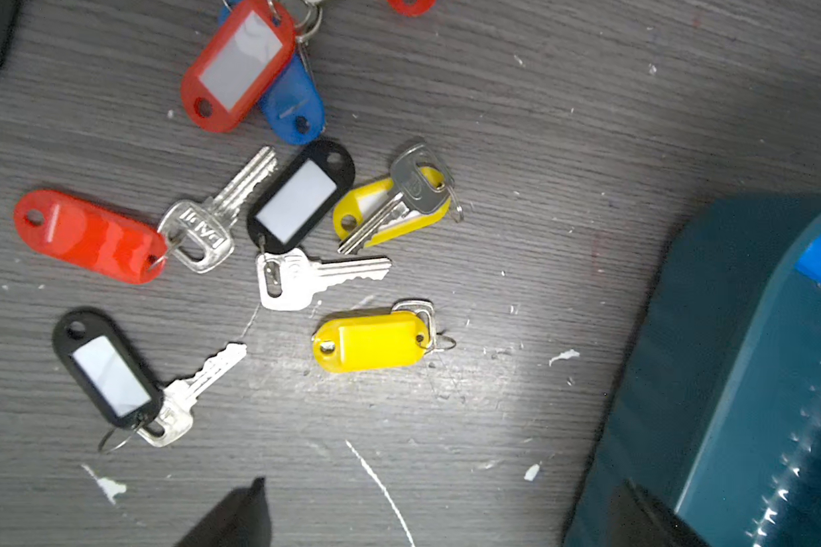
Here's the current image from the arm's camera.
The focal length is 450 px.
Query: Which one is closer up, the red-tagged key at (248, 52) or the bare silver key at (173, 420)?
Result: That's the red-tagged key.
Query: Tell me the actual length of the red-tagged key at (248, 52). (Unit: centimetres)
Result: My estimate is 4.8 cm.
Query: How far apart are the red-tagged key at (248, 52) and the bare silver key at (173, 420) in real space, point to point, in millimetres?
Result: I'd say 138 mm.
